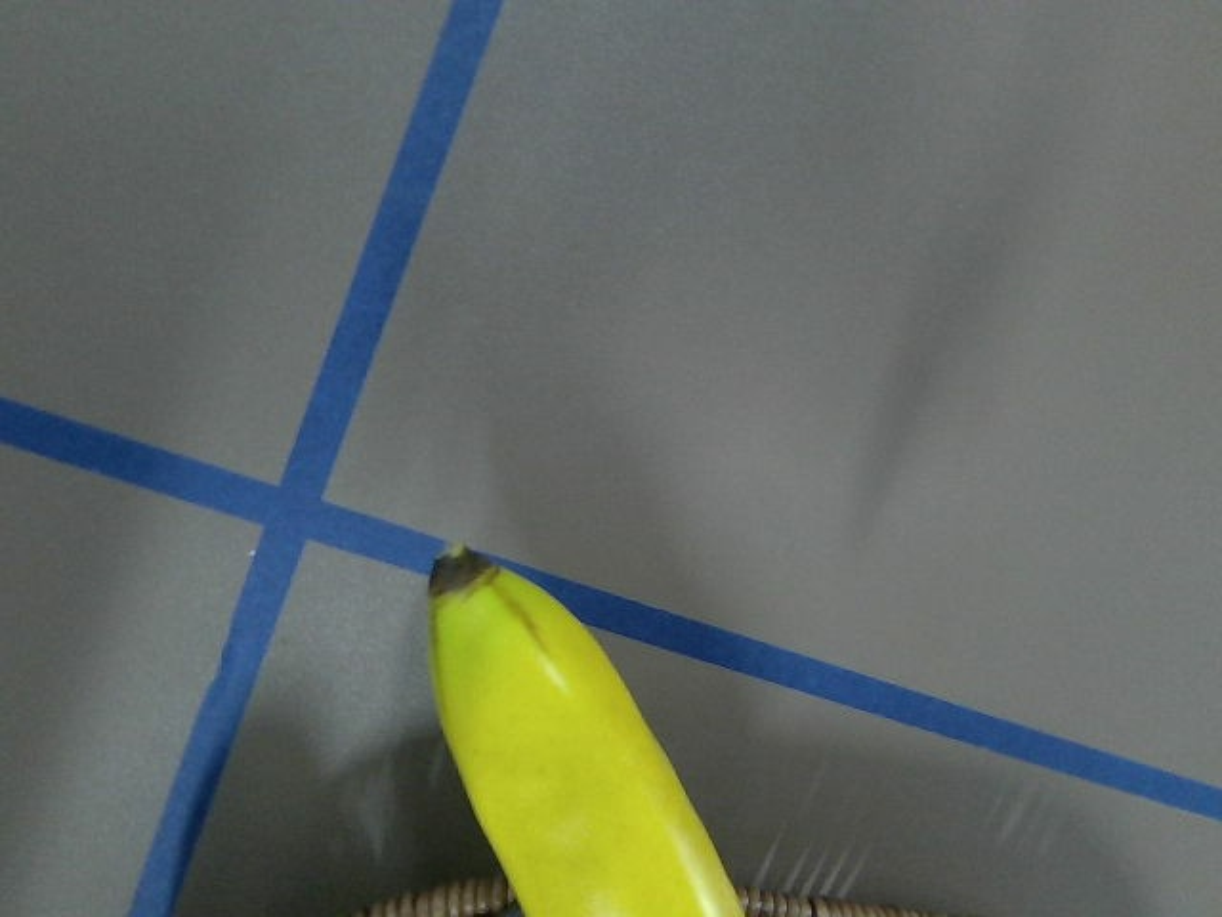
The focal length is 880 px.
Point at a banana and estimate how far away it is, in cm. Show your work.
Location: (596, 831)
Edge pixels: (468, 795), (638, 711)
Size in pixels = √((638 − 468)² + (795 − 711)²) = 190 px
Actual size ≈ 3.6 cm
Distance from the camera = focal length × actual size ÷ size in pixels = 880 × 3.6 ÷ 190 = 16.7 cm
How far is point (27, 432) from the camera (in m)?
0.196
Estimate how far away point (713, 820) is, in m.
0.244
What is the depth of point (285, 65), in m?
0.190
